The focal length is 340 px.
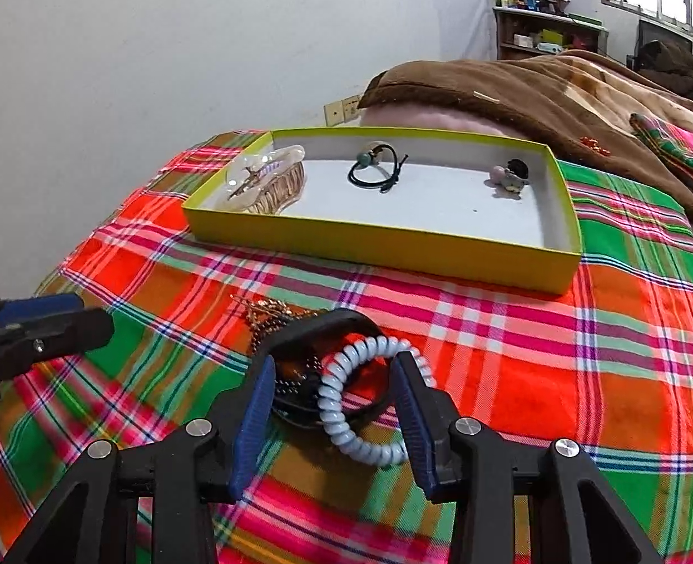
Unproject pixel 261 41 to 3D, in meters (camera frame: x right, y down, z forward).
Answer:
(-0.254, -0.743, 0.845)

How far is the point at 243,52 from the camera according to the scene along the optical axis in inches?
32.64

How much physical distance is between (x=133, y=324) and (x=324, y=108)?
1.15 m

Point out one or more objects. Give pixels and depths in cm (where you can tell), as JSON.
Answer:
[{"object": "yellow-green box", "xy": [388, 247], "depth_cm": 19.8}, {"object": "gold chain", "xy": [266, 317]}, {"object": "small charm", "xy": [510, 177], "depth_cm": 24.3}, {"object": "black hair tie", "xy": [374, 169]}, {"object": "black hair clip", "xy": [327, 331], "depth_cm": 15.5}, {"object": "pale blue coil tie", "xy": [360, 398]}]

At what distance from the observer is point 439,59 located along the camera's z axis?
1.41 m

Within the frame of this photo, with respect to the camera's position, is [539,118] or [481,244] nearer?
[481,244]

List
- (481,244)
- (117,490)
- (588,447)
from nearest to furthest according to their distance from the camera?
(117,490)
(588,447)
(481,244)

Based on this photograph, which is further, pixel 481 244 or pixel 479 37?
pixel 479 37

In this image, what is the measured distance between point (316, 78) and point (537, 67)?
0.77 meters

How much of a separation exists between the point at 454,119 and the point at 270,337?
411 mm

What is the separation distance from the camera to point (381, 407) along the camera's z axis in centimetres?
14.0

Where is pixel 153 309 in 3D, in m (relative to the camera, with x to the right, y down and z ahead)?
(-0.133, 0.019, 0.210)

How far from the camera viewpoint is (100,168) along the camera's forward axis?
71.0 cm

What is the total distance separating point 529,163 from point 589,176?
0.260 ft

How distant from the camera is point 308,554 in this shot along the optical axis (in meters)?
0.10

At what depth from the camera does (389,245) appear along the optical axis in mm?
196

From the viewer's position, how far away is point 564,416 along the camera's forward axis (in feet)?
0.42

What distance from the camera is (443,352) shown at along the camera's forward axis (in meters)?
0.16
